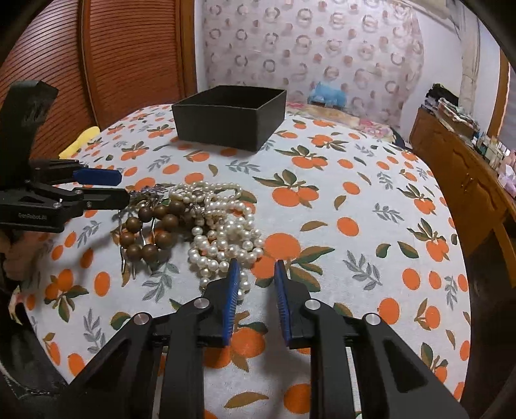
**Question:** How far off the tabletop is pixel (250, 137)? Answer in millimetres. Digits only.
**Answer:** 20

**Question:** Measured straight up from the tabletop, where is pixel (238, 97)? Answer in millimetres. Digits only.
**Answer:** 33

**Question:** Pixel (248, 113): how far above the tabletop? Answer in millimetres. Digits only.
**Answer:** 51

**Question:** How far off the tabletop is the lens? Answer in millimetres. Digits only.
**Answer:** 127

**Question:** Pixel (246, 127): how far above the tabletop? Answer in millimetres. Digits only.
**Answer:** 32

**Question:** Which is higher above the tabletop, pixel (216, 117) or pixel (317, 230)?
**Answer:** pixel (216, 117)

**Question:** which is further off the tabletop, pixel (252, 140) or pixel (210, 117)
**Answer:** pixel (210, 117)

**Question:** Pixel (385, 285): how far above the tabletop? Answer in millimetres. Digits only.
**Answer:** 0

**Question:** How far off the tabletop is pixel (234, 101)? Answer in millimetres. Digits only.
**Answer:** 25

